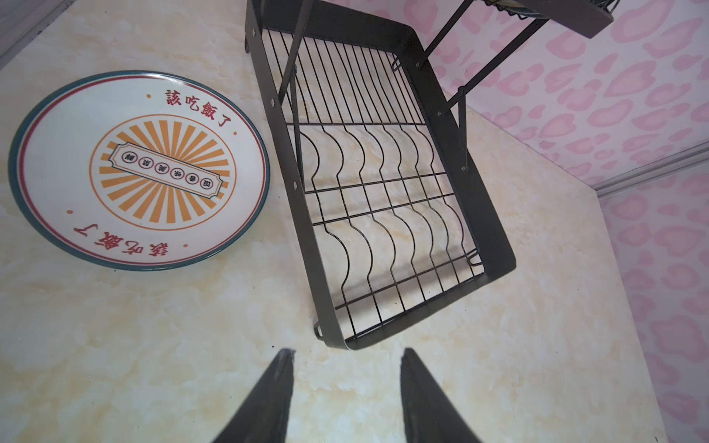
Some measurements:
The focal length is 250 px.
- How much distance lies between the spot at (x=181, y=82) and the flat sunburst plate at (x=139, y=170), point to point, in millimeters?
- It's about 105 millimeters.
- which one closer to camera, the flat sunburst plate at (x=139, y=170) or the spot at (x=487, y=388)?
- The flat sunburst plate at (x=139, y=170).
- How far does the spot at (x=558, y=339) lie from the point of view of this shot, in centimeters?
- 43.7 centimeters, roughly.
